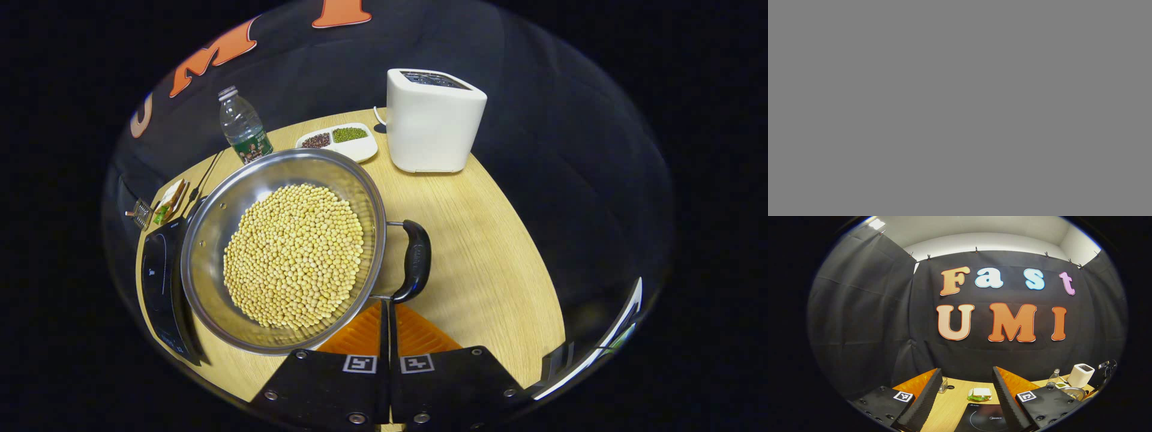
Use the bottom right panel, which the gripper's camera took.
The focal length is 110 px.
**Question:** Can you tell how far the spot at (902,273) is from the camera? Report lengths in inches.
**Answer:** Roughly 33.6 inches.

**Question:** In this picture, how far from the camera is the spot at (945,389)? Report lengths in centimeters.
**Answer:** It's roughly 60.0 centimeters from the lens.

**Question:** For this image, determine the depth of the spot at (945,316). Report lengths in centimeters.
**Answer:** It's 86.1 centimeters away.

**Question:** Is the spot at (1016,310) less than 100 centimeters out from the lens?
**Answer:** yes

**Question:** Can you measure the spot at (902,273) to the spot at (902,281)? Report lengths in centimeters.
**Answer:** Roughly 10.3 centimeters.

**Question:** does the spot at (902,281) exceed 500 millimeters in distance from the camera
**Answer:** yes

